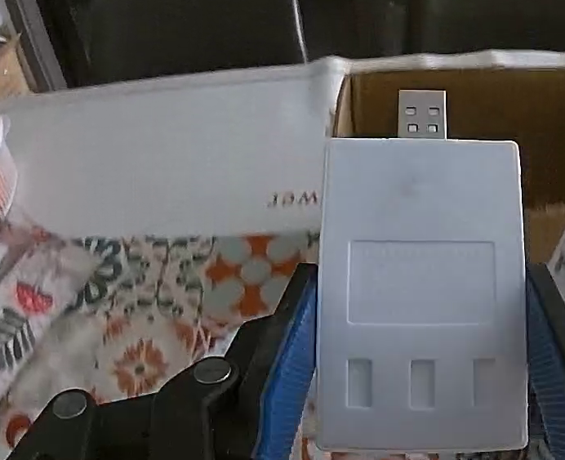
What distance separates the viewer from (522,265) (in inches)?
4.18

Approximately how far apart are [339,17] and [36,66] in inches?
55.48

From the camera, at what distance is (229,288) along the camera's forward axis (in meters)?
0.444

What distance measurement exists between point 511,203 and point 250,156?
46.2 centimetres

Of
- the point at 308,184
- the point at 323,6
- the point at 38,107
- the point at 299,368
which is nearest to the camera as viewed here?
the point at 299,368

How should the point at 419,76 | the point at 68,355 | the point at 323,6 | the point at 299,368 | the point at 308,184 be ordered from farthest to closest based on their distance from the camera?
the point at 323,6 → the point at 308,184 → the point at 68,355 → the point at 419,76 → the point at 299,368

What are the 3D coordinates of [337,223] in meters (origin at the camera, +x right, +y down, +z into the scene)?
(0.013, -0.002, 0.116)

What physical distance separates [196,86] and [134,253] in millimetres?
288

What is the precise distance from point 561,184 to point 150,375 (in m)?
0.396

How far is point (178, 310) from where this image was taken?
43.9 centimetres

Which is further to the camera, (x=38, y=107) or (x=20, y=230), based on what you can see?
(x=38, y=107)

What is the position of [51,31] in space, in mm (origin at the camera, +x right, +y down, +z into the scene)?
(-941, -696, 1695)

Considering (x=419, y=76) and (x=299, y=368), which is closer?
(x=299, y=368)

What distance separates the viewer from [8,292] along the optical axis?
1.340 ft

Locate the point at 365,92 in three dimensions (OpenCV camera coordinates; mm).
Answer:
(61, -104, 367)

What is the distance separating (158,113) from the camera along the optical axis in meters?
0.649

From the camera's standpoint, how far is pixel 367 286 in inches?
4.41

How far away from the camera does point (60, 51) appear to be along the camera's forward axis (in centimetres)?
176.1

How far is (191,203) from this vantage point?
1.719 feet

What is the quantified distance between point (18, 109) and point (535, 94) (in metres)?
0.766

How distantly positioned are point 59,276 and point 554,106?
459 mm

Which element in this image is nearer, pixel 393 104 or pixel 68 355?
pixel 393 104

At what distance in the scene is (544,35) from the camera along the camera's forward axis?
70.7cm
